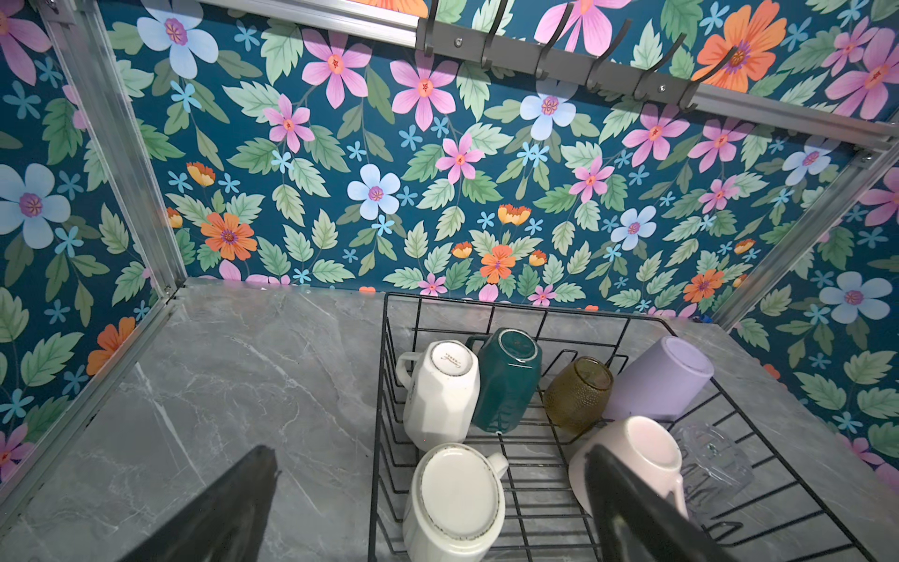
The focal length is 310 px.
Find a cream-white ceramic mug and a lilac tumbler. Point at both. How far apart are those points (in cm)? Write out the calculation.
Cream-white ceramic mug: pixel (454, 518), depth ≈ 25.4 cm
Lilac tumbler: pixel (660, 383), depth ≈ 38.0 cm
Difference in the image plane ≈ 26.8 cm
Depth difference = 38.0 - 25.4 = 12.6 cm
Straight-line distance = sqrt(difference in the image plane^2 + depth difference^2) = sqrt(26.8^2 + 12.6^2) = 29.6 cm
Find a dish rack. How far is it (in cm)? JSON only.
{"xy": [548, 512], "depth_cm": 36.9}
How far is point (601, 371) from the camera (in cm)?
40.4
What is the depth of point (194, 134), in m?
0.456
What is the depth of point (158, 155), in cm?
47.0
